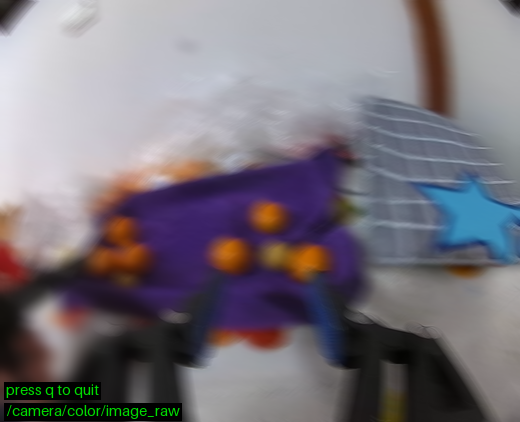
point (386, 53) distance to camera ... 35.4 centimetres
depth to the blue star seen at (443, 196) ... 19.5 centimetres
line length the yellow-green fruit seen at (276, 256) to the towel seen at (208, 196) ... 18.2 centimetres
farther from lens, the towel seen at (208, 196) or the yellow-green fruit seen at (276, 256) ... The towel
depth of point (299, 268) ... 17.4 centimetres
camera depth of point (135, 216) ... 34.5 centimetres
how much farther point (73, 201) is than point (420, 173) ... 12.8 centimetres
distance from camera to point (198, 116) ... 40.3 centimetres
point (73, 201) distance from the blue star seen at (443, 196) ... 63.9 centimetres
